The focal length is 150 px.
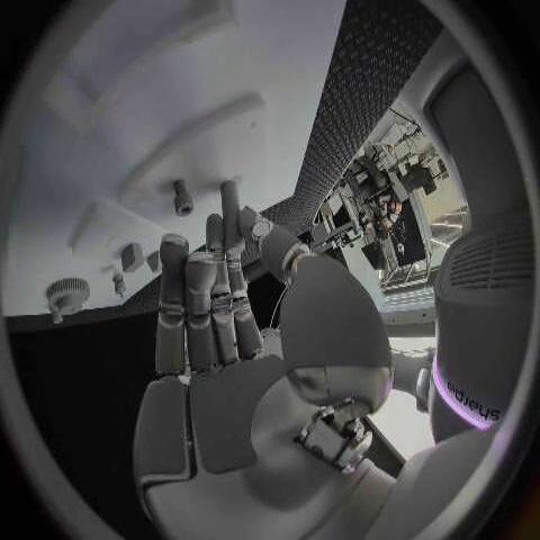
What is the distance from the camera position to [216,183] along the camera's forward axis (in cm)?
12.0

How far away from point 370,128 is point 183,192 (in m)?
0.235

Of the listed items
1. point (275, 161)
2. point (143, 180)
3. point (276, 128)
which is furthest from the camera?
point (275, 161)

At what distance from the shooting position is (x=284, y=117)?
9.2cm

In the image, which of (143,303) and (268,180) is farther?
(143,303)

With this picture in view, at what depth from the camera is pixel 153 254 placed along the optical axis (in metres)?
0.148

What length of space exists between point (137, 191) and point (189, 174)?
0.039 meters

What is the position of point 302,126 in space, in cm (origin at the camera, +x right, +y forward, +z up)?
(3.1, 10.7, 9.9)

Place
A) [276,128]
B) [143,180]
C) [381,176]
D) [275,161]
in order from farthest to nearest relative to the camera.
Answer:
[381,176] → [275,161] → [276,128] → [143,180]

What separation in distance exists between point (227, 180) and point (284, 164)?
2.60 inches

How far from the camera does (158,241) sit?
14.1 cm

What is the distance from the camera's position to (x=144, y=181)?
0.246 ft

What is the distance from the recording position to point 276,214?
283 mm

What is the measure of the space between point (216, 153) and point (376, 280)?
3777mm

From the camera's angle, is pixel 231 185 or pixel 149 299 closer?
pixel 231 185

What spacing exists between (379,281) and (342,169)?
364.2cm

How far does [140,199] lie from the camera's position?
8.4cm

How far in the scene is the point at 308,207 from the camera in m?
0.340

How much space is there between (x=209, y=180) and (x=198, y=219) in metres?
0.056

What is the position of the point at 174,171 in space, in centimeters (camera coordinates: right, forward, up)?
(-6.2, 8.4, 5.3)

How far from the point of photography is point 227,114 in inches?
2.75

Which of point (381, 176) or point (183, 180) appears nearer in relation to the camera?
point (183, 180)

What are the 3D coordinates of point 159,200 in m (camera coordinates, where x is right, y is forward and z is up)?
(-0.085, 0.097, 0.043)
